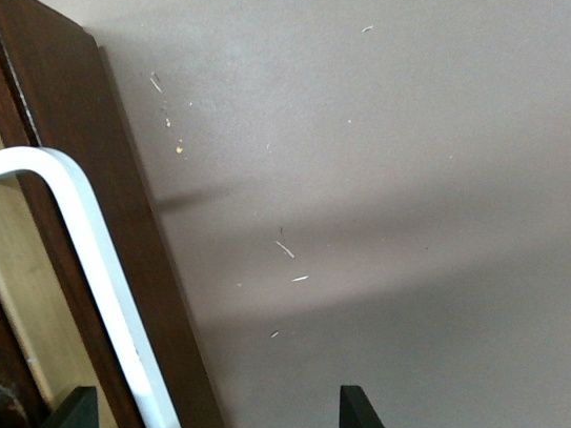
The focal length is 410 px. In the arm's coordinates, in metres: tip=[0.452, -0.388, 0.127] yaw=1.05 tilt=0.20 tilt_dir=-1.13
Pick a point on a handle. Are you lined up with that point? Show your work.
Handle: at (101, 273)
Spot straight below the gripper: (253, 280)
Error right in the picture ≈ -0.036 m
Error up in the picture ≈ 0.058 m
Picture right, in the arm's axes = (cos(yaw), sin(yaw)) = (cos(1.05), sin(1.05)) = (0.498, 0.867)
Picture up, in the arm's axes = (-sin(yaw), cos(yaw)) = (-0.867, 0.498)
Move = error right · picture right + error up · picture up = -0.036 · (0.498, 0.867) + 0.058 · (-0.867, 0.498) = (-0.068, -0.002) m
Target = tip + move = (0.452, -0.388) + (-0.068, -0.002) = (0.384, -0.390) m
Length of the move = √((-0.068)² + (-0.002)²) = 0.068 m
Lined up (within 0.02 m)? 0.068 ≥ 0.02, so no
